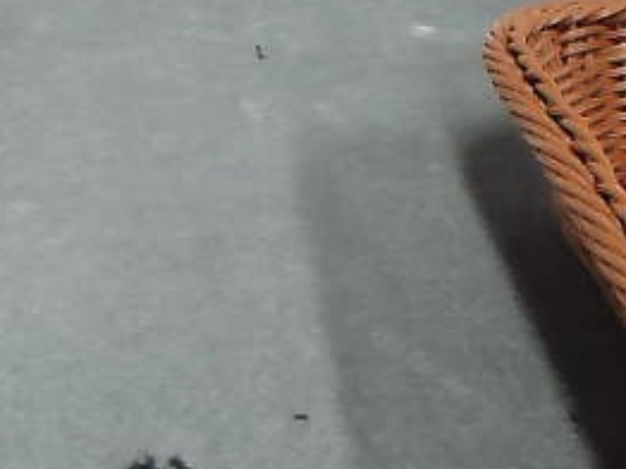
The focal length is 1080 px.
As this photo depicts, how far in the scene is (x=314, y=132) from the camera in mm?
442

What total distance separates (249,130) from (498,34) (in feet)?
0.38

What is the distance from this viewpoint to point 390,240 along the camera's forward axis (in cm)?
37.8

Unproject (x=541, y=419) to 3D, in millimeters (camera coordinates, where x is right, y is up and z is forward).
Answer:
(61, -50, 304)

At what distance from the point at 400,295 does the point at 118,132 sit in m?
0.15

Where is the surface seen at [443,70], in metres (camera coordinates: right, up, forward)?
(0.055, 0.071, 0.487)

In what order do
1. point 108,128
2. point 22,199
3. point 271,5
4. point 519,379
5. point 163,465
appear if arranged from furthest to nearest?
point 271,5, point 108,128, point 22,199, point 519,379, point 163,465

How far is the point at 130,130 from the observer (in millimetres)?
447

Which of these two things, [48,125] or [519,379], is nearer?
[519,379]

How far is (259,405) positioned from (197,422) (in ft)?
0.06

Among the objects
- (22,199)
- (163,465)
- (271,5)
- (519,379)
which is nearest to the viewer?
(163,465)

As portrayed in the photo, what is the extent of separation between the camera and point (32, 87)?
48.4 cm

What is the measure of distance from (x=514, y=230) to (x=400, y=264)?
1.70 inches

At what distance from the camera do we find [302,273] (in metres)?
0.36

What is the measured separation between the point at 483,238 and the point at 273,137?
0.10 m

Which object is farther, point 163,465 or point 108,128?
point 108,128

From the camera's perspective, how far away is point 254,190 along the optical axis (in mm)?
407

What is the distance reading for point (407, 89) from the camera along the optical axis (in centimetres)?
47.2

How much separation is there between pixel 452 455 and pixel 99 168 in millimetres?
195

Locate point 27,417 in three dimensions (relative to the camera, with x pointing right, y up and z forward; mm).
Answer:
(-82, -53, 304)

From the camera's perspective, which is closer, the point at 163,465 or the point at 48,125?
the point at 163,465

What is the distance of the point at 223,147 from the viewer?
17.08 inches

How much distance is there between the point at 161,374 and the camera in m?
0.32
